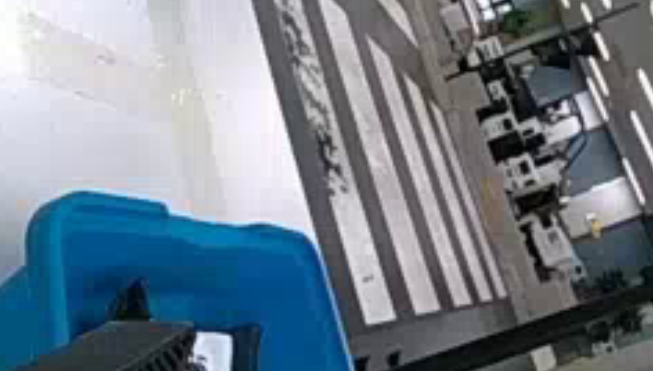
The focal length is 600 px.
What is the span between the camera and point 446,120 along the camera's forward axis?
22.903 feet

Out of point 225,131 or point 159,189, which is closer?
point 159,189

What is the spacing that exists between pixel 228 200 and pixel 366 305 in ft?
7.603

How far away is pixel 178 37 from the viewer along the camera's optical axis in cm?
55.4

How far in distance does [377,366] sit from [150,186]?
231.8cm

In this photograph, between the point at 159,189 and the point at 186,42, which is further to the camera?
the point at 186,42

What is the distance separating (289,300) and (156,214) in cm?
15.8

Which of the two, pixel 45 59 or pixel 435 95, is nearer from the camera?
pixel 45 59

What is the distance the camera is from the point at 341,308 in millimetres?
2517

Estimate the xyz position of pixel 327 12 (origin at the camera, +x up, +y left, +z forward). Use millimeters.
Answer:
(1139, -16, 3933)

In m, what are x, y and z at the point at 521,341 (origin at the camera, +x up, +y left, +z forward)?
(-0.413, -0.514, 1.549)

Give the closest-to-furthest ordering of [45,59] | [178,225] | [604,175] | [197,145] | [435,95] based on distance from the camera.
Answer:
[178,225] → [45,59] → [197,145] → [435,95] → [604,175]

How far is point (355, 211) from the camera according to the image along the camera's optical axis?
9.972 feet

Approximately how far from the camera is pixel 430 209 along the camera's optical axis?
4.455 meters

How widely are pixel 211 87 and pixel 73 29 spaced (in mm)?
157

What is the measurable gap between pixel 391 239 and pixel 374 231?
0.698 ft

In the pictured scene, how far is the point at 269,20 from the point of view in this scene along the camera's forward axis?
2.945 meters

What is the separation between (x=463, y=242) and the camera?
5.186 metres

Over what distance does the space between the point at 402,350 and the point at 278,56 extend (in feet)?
5.061

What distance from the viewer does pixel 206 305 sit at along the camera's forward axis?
42.9cm

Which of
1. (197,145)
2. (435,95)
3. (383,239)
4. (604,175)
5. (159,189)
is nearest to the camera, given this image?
(159,189)

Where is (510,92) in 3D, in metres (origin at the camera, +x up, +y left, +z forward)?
(1.288, -2.556, 8.044)

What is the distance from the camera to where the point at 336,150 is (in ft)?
10.171
